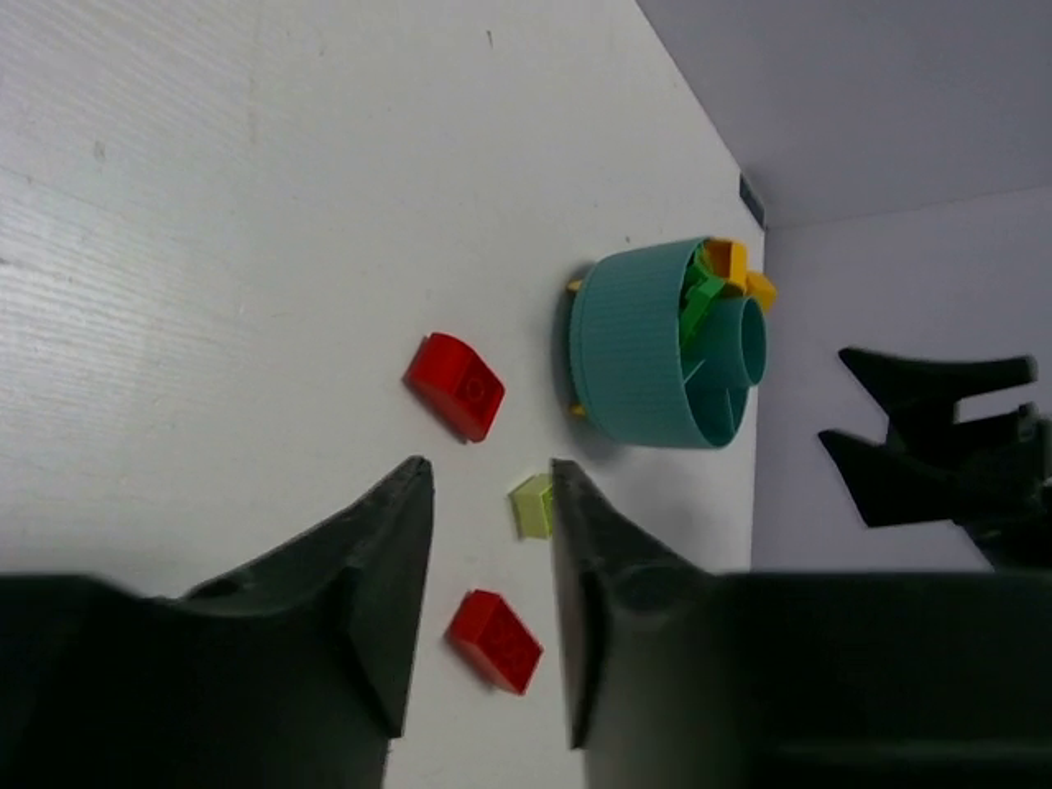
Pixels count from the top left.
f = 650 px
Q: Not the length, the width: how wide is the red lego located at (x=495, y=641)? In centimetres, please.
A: Approximately 3.6cm.
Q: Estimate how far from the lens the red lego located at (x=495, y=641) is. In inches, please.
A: Approximately 14.3in.
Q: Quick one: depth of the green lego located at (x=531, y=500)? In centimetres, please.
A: Approximately 40.4cm.
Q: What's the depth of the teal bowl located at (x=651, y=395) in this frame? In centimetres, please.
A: Approximately 41.1cm.
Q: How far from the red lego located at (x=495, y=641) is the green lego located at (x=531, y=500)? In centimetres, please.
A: Approximately 8.7cm.
